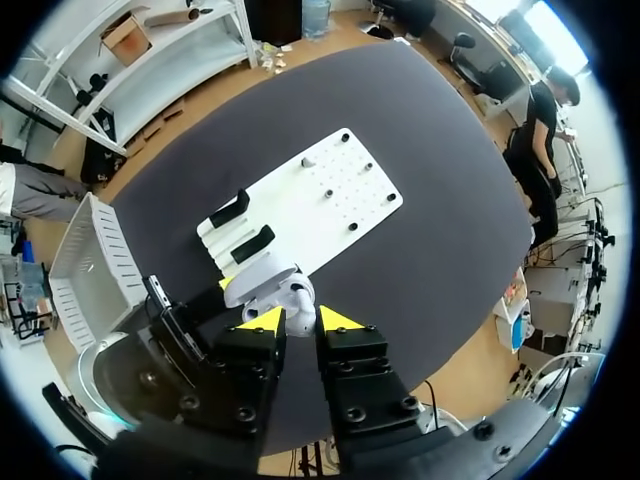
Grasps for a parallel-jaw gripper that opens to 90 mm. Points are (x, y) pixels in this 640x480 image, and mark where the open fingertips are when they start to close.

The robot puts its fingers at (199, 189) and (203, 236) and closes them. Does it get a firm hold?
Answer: No

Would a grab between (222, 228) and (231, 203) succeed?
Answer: No

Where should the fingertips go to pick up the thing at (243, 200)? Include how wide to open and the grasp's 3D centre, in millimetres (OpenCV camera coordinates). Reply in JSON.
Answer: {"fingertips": [[226, 200], [240, 223]], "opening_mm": 43, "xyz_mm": [-109, -31, 296]}

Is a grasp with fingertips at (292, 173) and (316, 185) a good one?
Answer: No

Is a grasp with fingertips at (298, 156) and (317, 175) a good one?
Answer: Yes

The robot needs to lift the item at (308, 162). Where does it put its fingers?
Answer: [[296, 159], [319, 171]]

